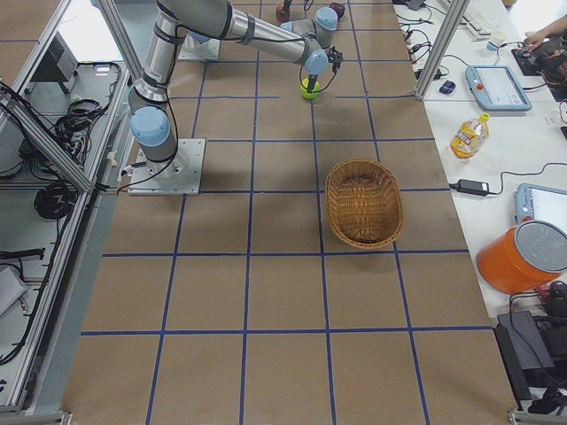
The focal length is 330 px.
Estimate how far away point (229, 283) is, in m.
1.02
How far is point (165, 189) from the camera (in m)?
1.18
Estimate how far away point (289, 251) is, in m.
1.06
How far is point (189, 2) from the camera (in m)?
0.78
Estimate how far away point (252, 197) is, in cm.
116.9
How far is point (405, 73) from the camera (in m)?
1.49
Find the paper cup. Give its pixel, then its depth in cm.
(498, 38), 162.7 cm
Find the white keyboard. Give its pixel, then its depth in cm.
(474, 21), 175.7 cm
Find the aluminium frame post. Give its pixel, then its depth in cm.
(440, 53), 121.3 cm
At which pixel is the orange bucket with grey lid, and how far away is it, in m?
(524, 258), 0.918 m
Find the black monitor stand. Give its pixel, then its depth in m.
(526, 359), 0.899 m
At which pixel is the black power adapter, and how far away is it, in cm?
(471, 187), 125.5 cm
